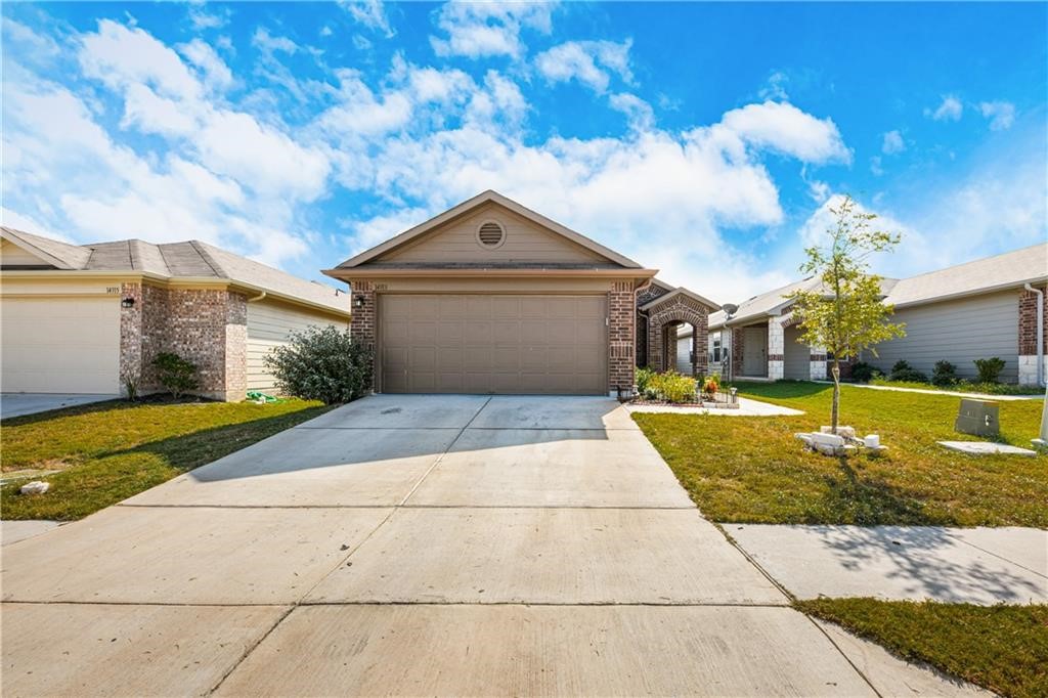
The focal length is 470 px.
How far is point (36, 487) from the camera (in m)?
5.258
